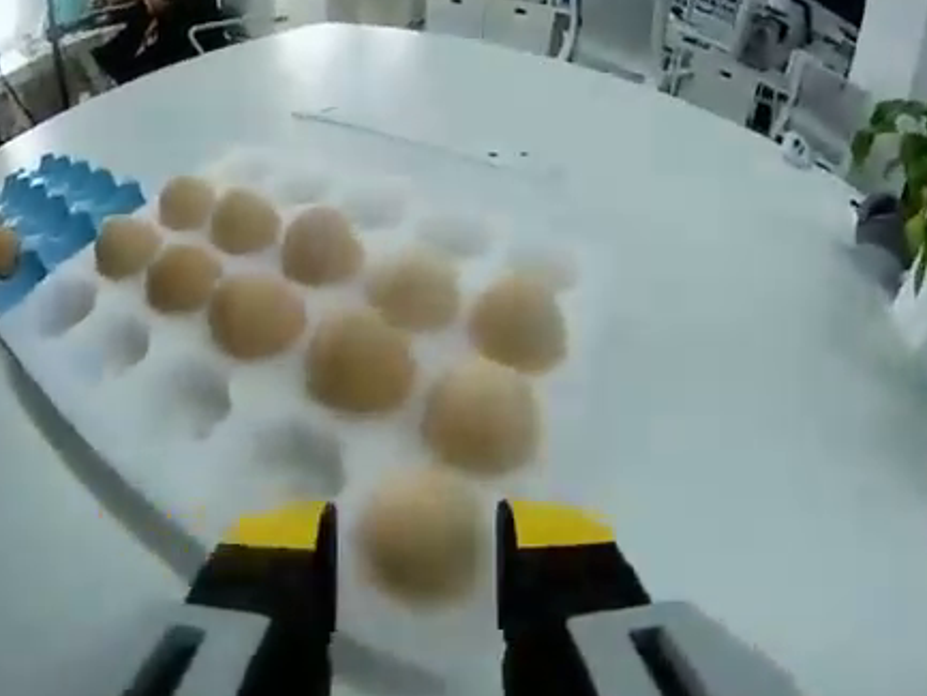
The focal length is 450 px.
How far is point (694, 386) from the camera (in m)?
0.219
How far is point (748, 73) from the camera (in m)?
1.708
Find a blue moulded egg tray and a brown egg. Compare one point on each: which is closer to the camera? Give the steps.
Blue moulded egg tray: pixel (56, 202), depth: about 25.8 cm
Brown egg: pixel (360, 369), depth: about 16.4 cm
Compare the depths: 16.4 < 25.8
Closer: brown egg
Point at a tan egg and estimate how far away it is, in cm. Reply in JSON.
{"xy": [255, 315], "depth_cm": 18.2}
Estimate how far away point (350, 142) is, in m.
0.414
